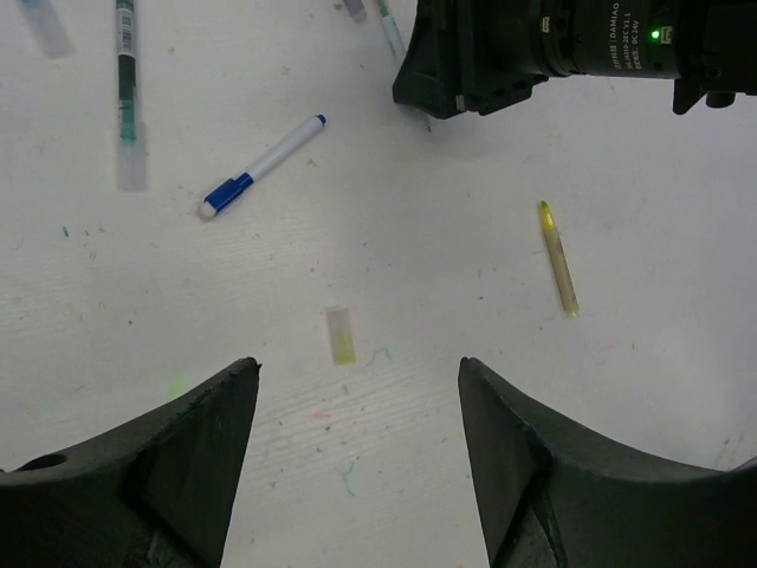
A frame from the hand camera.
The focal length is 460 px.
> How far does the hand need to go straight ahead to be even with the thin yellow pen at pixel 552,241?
Approximately 8.6in.
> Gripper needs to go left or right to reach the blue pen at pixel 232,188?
Left.
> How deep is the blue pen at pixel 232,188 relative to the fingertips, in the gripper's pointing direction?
Approximately 6.5in.
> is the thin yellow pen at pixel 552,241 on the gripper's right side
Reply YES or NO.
YES.
